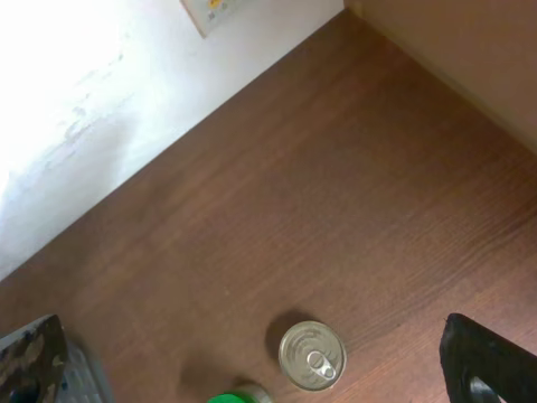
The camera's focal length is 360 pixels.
Aiming the tool tip at the tin can seen at (312, 353) without moving forward requires 6.2 cm right and 25.8 cm down.
The fingertips would draw level with the tin can seen at (312, 353) after a forward move of 23.1 cm.
